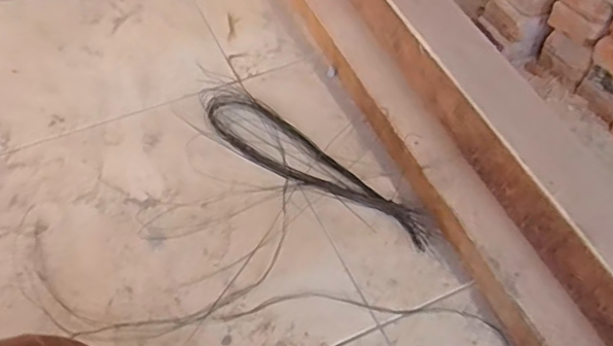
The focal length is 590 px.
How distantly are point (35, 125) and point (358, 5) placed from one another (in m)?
0.558

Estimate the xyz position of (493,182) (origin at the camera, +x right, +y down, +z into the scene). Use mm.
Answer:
(237, 12, 742)

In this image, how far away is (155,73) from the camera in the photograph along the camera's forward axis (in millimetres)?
1018

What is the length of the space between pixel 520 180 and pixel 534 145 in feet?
0.192

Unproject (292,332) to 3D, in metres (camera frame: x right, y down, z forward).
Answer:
(-0.017, 0.198, 0.730)

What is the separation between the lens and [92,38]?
3.533 feet

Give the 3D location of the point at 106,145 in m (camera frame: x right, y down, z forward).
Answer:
(-0.315, -0.043, 0.922)

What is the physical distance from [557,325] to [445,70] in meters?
0.360

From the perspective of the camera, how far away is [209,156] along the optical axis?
0.904 metres

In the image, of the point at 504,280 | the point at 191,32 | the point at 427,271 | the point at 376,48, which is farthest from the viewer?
the point at 191,32

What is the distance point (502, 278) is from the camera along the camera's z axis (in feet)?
2.305

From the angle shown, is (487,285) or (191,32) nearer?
(487,285)

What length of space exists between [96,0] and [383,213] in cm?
73.3

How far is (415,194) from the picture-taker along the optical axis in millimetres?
827

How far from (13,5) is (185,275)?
2.364ft

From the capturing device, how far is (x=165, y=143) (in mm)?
921

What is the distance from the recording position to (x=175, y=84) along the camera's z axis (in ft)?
3.295

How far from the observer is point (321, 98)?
3.174 feet

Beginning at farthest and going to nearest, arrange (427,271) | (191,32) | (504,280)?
(191,32) > (427,271) > (504,280)

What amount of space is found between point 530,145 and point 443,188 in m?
0.127

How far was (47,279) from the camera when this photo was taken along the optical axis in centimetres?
77.2

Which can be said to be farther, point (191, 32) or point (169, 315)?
point (191, 32)

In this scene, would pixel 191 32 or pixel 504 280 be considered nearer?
pixel 504 280
